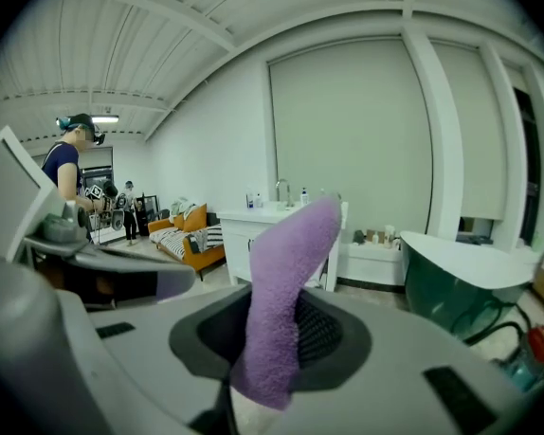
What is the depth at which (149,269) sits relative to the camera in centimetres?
8.2

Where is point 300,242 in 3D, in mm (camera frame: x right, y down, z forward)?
(20, 17, 97)

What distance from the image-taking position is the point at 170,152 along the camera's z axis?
2.476 m

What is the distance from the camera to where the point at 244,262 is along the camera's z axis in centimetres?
118.7

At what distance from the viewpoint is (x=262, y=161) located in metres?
1.411

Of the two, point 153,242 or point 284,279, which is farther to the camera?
point 153,242

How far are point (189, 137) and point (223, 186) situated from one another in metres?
1.227

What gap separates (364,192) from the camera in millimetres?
1149

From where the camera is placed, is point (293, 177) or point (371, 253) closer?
point (371, 253)

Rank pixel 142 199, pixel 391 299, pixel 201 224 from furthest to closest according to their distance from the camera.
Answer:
1. pixel 142 199
2. pixel 201 224
3. pixel 391 299

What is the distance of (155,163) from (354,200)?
14.511ft

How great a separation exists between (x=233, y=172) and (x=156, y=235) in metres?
1.667

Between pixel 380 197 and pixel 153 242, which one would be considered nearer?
pixel 380 197

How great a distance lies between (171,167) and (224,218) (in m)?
2.450

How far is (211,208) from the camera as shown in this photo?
6.591 feet

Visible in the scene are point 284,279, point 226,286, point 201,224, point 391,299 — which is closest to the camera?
point 284,279

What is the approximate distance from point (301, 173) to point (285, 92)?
95.6 cm

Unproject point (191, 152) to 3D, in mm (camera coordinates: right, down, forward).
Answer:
(-1314, -1064, 2042)

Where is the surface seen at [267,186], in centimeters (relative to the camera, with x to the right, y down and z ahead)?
(-4.4, -32.0, 144.2)

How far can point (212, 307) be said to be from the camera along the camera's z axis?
6.8cm

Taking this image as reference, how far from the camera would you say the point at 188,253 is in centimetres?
132.3

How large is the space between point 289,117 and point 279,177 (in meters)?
0.662

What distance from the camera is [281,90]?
1.277 metres
